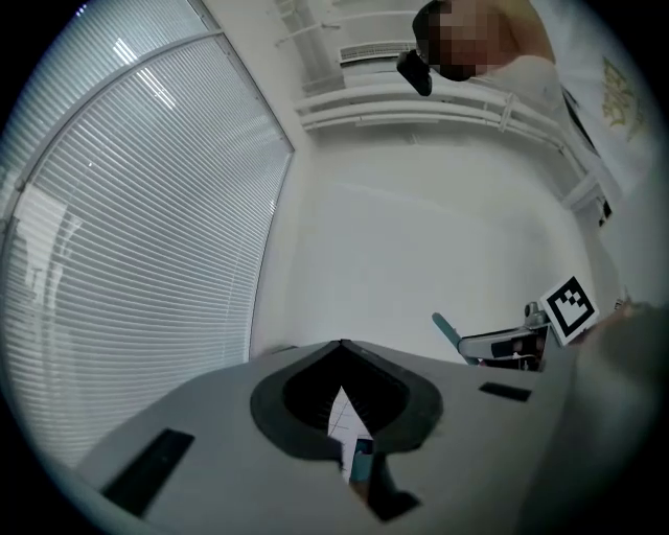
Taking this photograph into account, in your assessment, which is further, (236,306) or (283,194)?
(283,194)

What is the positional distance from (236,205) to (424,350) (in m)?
1.293

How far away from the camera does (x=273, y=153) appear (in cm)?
90.4

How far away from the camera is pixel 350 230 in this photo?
3.604 feet

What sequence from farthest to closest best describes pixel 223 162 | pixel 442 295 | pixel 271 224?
1. pixel 271 224
2. pixel 442 295
3. pixel 223 162

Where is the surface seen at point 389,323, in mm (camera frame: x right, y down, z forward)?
(317, 336, 870)

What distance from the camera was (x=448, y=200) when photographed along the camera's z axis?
961 mm

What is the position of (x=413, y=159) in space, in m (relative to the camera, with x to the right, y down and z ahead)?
(0.677, -0.930, 1.132)

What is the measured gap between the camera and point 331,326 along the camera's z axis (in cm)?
95.2

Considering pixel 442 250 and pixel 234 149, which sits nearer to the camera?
pixel 234 149

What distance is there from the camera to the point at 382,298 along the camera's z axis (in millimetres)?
921

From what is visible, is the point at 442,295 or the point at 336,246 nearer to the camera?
the point at 442,295

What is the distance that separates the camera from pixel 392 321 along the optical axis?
34.18 inches

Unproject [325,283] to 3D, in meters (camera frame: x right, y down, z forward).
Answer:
(-0.065, 0.116, 1.040)

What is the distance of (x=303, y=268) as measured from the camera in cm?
111.5

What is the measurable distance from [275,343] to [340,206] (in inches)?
43.25

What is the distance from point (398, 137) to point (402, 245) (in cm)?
119.6

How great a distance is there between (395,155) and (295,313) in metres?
1.563

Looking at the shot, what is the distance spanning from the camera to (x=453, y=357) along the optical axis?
712 mm

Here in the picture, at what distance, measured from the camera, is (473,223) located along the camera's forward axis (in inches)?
34.41

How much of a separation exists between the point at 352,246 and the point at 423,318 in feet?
2.096

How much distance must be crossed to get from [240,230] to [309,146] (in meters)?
1.178

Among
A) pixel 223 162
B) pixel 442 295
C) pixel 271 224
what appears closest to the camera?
pixel 223 162
